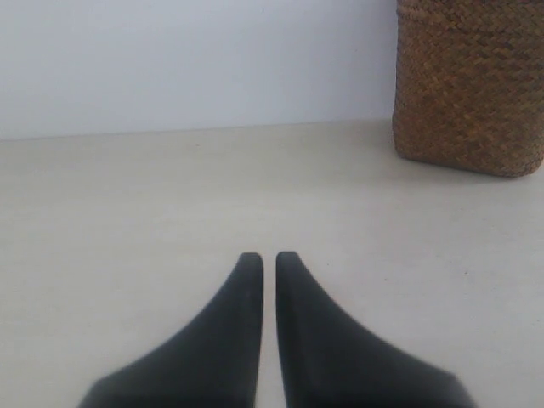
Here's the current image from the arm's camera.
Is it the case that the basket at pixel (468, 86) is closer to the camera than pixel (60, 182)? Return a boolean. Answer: true
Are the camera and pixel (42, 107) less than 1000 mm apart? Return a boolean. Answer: true
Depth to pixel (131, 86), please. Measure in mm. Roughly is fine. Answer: Around 646 mm.
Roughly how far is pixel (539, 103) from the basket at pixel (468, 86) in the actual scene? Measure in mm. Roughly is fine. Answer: Just about 73 mm.
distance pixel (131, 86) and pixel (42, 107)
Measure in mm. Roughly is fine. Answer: I'd say 148 mm.
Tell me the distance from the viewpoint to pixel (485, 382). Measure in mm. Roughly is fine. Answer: 293 mm from the camera.
